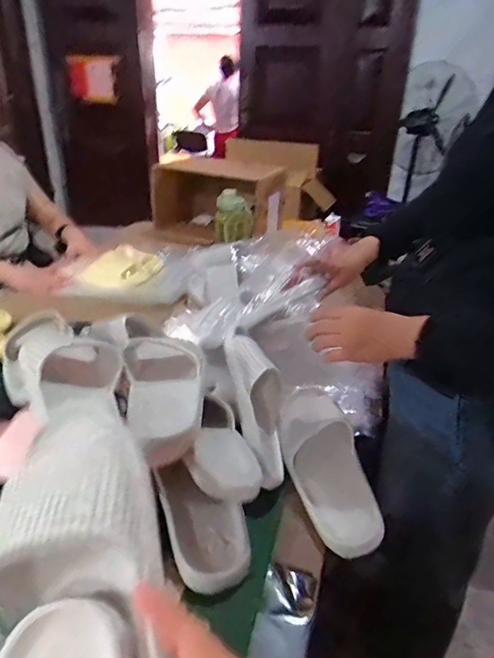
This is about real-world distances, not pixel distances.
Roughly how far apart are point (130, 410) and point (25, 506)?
228 mm

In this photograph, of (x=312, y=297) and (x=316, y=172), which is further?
(x=316, y=172)

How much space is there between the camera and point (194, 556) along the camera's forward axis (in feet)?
1.650

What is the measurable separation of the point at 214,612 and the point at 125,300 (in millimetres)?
814

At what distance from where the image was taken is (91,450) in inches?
13.95

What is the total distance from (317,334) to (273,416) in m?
0.147

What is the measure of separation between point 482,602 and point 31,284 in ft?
4.666

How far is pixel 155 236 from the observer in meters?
1.567

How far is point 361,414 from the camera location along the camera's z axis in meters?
0.729

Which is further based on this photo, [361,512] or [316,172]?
[316,172]

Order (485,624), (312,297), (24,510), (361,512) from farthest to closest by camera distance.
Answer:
(485,624), (312,297), (361,512), (24,510)

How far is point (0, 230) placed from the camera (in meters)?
1.377

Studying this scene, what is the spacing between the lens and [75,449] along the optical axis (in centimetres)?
36.0

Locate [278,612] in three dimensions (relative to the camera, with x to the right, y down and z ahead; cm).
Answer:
(3.5, 31.4, 48.9)

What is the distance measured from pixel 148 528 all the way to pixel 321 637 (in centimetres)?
66.3

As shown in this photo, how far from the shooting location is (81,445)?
361 mm

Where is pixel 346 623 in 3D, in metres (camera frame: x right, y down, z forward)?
(0.179, 0.529, 0.794)

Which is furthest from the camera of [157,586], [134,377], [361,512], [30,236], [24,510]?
[30,236]

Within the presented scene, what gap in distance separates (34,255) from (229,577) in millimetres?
1380

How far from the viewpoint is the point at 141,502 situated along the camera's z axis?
1.138ft

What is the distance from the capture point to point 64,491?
1.086 ft

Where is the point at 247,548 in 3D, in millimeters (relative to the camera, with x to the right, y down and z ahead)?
(1, 256, 517)

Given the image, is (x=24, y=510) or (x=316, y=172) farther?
(x=316, y=172)
